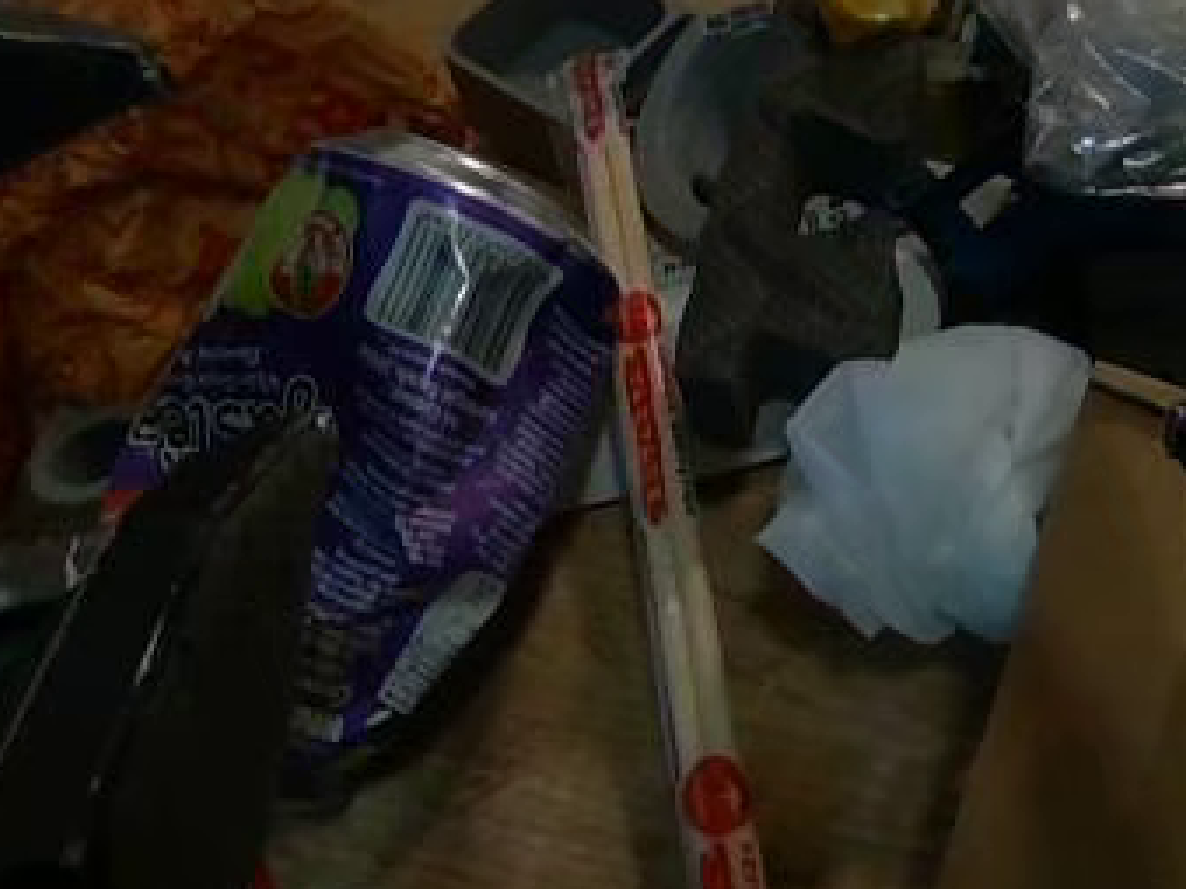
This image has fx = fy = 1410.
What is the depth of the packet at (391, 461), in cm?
23.2
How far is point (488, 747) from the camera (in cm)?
23.4
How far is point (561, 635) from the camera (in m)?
0.246
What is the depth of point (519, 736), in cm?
23.4
